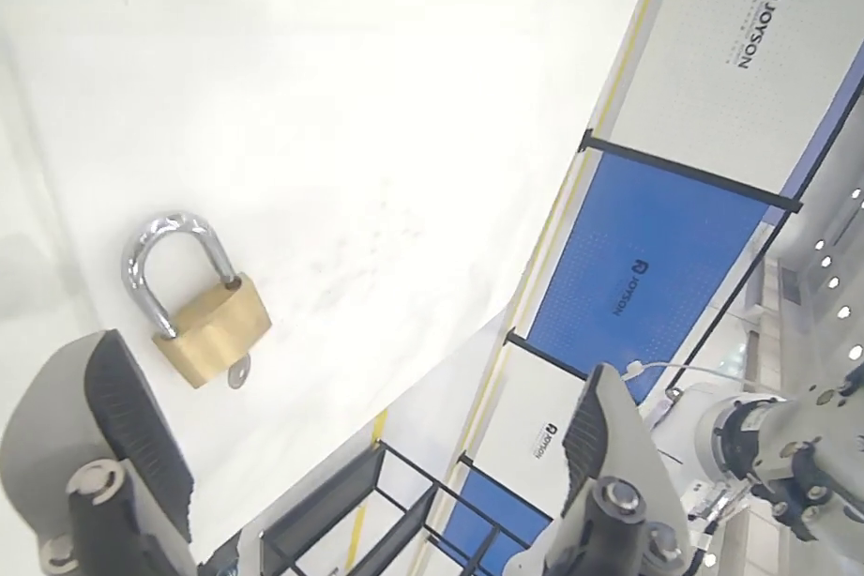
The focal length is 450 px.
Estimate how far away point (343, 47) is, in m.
0.18
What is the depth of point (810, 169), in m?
2.17
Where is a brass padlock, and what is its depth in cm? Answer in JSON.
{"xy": [209, 339], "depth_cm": 18.3}
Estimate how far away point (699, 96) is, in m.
2.35
